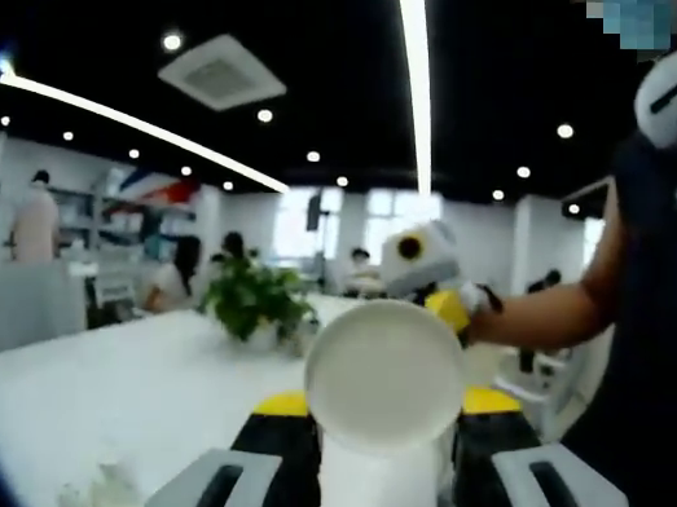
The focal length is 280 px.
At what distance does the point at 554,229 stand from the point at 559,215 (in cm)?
32.2

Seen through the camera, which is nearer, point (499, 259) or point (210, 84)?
point (210, 84)

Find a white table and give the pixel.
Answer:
(88, 395)

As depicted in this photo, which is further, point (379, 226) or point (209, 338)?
point (379, 226)

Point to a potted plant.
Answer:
(255, 307)

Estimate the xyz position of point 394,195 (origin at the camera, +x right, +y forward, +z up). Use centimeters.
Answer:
(114.9, 563.7, 121.9)

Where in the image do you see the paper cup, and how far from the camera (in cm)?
[385, 377], 8.7 cm

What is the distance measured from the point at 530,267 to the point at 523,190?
1.70 meters

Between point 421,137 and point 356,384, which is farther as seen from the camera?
point 421,137

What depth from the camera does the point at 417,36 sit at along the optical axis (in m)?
1.33

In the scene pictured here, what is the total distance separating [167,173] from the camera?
16.366 feet

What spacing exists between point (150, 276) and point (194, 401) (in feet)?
8.69

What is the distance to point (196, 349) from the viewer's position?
804 millimetres

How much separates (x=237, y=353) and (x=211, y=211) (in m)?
6.25

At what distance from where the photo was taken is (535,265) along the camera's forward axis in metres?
4.01

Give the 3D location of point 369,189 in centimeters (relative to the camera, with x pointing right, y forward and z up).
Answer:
(64.5, 577.9, 137.4)

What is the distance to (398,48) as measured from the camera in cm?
191.8

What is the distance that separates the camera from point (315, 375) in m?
0.09

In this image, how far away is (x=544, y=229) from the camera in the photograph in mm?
4005

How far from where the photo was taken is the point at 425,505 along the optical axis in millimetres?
264
